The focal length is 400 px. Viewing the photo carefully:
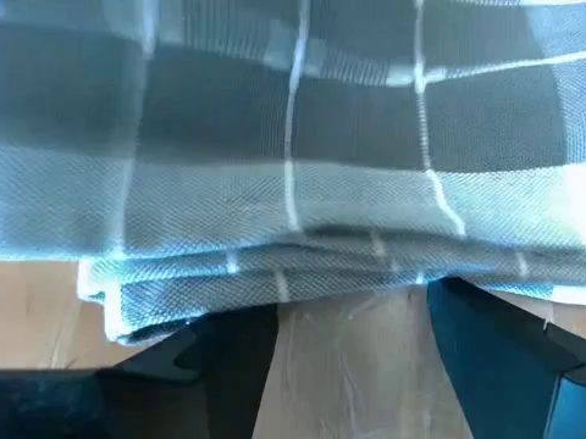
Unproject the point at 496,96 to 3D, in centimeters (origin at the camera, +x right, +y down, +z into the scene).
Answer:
(5.7, -3.4, 10.6)

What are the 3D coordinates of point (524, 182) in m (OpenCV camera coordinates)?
(0.061, -0.010, 0.099)

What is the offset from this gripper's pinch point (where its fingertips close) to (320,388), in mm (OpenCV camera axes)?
(-11, 23, -8)

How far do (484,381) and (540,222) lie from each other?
44 millimetres

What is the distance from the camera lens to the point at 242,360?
0.235ft

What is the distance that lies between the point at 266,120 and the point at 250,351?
0.058 meters

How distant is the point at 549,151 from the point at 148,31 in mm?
108

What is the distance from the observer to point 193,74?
101 millimetres

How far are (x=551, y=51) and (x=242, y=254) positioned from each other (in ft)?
0.337

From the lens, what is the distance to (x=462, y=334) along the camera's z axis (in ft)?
0.272

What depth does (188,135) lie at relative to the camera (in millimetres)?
98

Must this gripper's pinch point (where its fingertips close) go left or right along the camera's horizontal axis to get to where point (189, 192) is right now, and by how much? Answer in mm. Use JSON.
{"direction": "left", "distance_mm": 42}

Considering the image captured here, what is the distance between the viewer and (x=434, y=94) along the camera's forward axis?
0.354 feet

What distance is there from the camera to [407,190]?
0.098 meters

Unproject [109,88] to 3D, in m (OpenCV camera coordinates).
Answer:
(-0.043, -0.031, 0.097)

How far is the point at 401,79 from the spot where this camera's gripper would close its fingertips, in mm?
61

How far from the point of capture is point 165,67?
0.099 m

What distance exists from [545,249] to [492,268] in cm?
1.5

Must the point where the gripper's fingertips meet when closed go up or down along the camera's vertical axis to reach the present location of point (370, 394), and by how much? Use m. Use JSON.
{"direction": "down", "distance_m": 0.024}

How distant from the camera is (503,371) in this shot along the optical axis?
6.8cm

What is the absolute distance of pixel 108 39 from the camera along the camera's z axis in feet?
0.322

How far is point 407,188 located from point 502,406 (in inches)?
2.07
